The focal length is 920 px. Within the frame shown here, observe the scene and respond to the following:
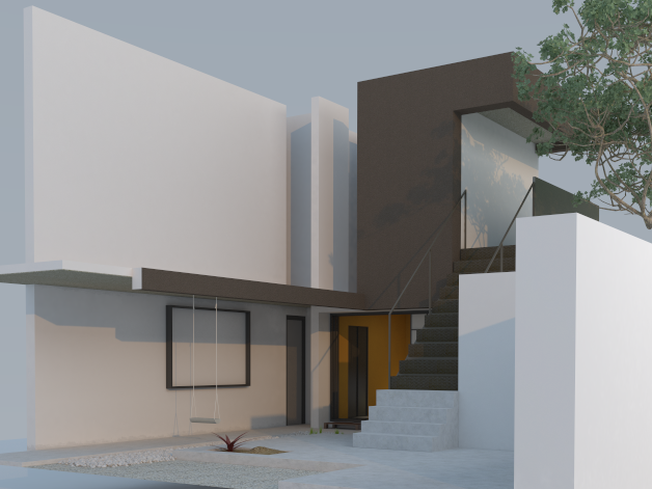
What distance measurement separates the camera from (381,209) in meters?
15.2

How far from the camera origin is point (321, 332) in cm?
1613

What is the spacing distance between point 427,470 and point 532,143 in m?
9.71

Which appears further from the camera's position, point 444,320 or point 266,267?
point 266,267

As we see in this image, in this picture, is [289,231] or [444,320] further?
[289,231]

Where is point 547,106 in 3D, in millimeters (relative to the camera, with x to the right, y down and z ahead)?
(3266, -2004, 13984)

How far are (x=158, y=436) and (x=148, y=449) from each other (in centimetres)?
168

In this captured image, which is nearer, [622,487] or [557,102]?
[622,487]

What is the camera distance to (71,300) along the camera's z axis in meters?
12.6

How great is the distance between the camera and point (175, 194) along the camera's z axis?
47.6 feet

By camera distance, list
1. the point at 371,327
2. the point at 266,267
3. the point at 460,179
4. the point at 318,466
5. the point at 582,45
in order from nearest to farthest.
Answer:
the point at 318,466 < the point at 582,45 < the point at 460,179 < the point at 266,267 < the point at 371,327

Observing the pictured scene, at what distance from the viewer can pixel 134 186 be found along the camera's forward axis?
45.2 feet

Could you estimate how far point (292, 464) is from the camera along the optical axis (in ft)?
33.5

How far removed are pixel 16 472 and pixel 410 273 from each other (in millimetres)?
7333

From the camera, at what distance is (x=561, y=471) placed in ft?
22.5

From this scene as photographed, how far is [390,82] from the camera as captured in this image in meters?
15.4

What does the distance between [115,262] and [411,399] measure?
4.73 m

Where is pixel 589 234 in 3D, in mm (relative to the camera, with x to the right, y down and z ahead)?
(2062, -77, 7279)

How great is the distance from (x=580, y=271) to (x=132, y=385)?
8131 mm

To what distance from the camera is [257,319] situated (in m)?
16.0

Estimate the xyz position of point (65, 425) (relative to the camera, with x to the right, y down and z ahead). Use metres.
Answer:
(-3.55, 2.44, 12.28)

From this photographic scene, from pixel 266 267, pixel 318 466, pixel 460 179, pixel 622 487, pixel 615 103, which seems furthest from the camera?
pixel 266 267

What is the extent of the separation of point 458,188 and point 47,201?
6243mm
